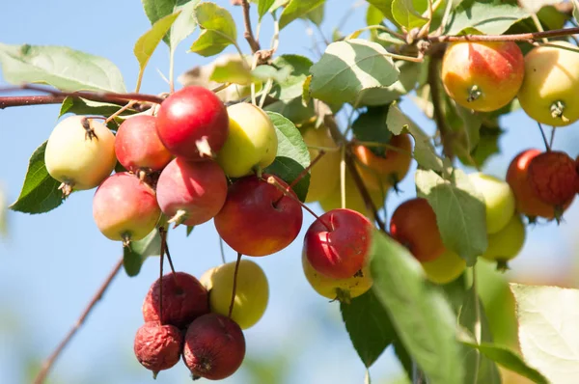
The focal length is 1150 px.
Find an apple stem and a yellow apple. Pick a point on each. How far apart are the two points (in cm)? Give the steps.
Apple stem: at (234, 285), depth ≈ 43.7 cm
Yellow apple: at (80, 153), depth ≈ 40.0 cm
Offset across the image ≈ 7.1 cm
Depth offset = 43.7 - 40.0 = 3.7 cm
Straight-line distance = √(offset across the image² + depth offset²) = √(7.1² + 3.7²) = 8.0 cm
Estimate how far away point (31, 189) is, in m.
0.443
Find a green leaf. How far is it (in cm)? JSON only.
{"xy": [455, 211], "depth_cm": 46.4}
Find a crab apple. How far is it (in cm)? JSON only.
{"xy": [259, 217], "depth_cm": 39.6}
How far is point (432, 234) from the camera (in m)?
0.477
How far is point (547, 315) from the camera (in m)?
0.389
